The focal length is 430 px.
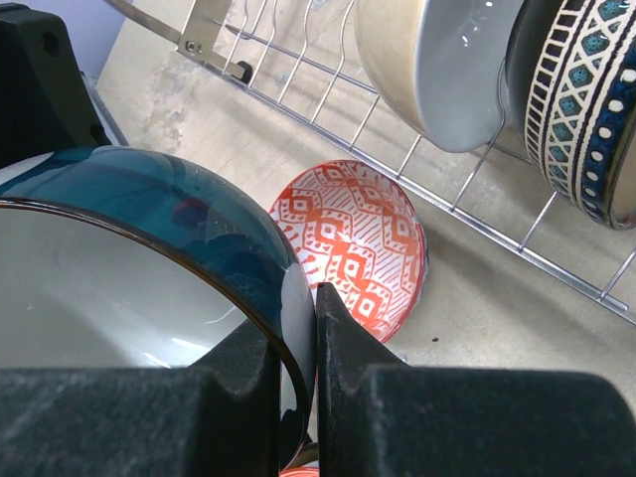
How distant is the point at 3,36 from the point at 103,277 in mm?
82

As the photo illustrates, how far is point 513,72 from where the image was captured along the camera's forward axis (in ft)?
0.484

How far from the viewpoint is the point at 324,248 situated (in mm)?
306

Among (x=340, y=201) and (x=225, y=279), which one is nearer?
(x=225, y=279)

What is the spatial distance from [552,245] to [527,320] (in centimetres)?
4.2

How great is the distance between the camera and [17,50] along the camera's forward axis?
135mm

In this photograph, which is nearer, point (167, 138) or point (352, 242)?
point (352, 242)

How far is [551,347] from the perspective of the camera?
22.8cm

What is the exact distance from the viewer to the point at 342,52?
0.333m

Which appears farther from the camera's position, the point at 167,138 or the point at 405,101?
the point at 167,138

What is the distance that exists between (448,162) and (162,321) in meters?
0.201

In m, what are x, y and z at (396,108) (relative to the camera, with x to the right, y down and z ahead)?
(0.033, -0.055, 0.184)

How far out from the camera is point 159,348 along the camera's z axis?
150mm

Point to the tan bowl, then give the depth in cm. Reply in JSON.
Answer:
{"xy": [432, 70], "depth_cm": 15.9}

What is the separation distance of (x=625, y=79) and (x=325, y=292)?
0.308ft

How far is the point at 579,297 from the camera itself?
22.3 cm

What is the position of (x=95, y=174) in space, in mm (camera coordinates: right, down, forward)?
(-51, -15, 97)

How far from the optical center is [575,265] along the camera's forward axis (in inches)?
8.87

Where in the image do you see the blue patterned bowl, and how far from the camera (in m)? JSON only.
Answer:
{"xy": [592, 88], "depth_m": 0.114}
